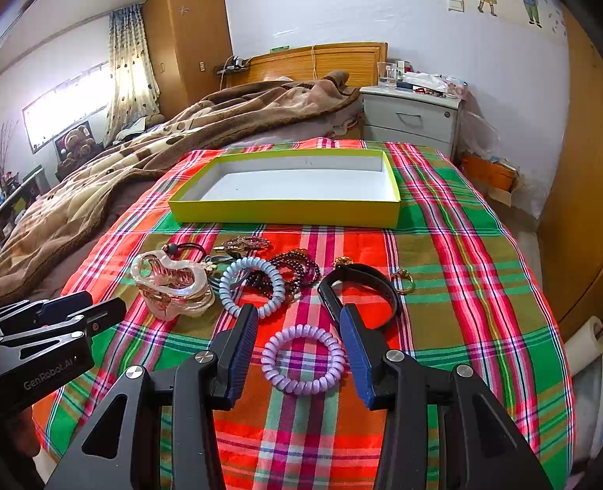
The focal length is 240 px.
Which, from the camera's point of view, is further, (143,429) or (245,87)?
(245,87)

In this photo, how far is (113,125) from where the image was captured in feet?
5.285

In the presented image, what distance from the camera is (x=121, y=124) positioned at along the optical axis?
5.667 feet

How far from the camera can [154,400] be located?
0.059 meters

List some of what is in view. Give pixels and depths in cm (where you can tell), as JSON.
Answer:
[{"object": "plaid cloth", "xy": [456, 237], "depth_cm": 22.3}, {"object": "box", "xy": [287, 214], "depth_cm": 25.4}, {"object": "band", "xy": [362, 285]}, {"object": "headboard", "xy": [319, 59], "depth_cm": 118.0}]

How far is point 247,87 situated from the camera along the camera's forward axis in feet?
4.125

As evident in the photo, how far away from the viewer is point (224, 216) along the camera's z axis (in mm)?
271

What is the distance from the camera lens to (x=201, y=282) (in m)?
0.173

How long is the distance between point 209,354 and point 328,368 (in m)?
0.096

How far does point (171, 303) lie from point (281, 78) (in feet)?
5.476

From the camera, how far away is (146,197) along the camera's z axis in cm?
37.3

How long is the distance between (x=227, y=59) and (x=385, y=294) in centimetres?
224.9

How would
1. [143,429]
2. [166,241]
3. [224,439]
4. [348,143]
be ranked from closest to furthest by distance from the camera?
[143,429] < [224,439] < [166,241] < [348,143]

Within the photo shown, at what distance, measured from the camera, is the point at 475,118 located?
78.3cm

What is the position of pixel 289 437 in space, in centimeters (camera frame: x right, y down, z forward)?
(-0.6, 11.4, 10.9)

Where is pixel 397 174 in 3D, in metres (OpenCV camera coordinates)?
(0.148, -0.109, 0.343)

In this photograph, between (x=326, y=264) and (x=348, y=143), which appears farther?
(x=348, y=143)

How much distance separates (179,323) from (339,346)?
0.131 meters
